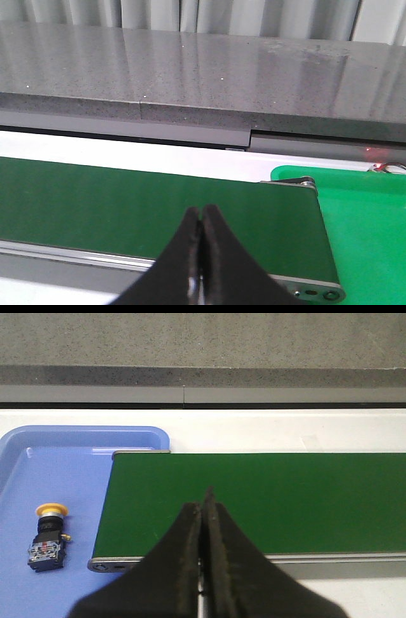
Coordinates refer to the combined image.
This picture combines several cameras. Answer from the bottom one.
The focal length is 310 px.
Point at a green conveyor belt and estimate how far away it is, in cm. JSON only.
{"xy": [266, 500], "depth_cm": 38.5}
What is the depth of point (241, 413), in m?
0.598
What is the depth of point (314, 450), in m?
0.536
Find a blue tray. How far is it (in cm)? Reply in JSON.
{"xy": [38, 465], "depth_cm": 48.3}
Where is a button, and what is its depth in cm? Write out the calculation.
Pixel: (49, 535)
Edges: (44, 570), (57, 504)
Apparent size = √((57 - 44)² + (570 - 504)²) = 67 px
Actual size ≈ 8.0 cm
Distance from the camera = focal length × actual size / apparent size = 310 × 8.0 / 67 = 37.0 cm
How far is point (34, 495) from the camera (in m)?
0.448
